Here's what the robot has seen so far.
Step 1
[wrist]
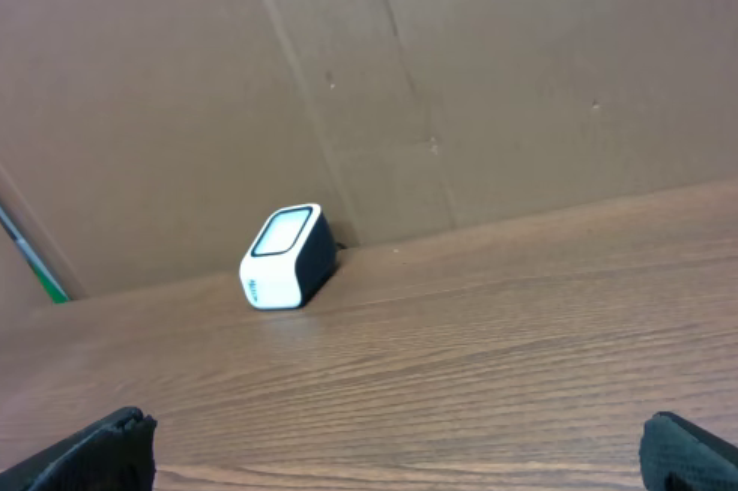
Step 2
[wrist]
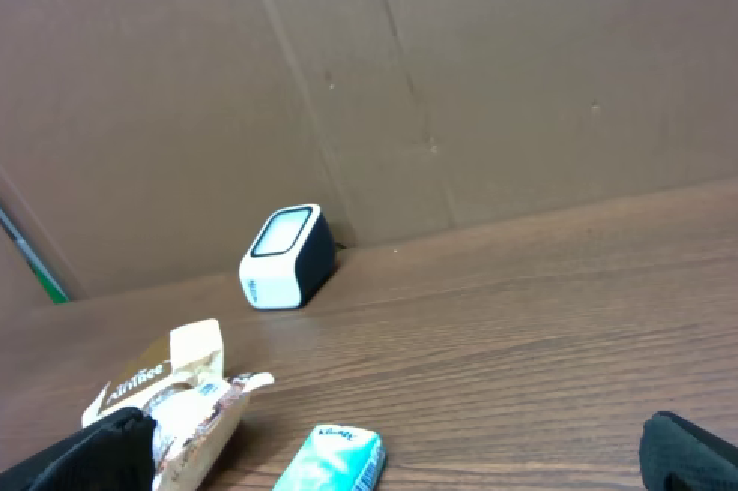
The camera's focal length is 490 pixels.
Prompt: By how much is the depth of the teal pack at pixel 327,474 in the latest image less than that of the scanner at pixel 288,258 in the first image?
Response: 10.7in

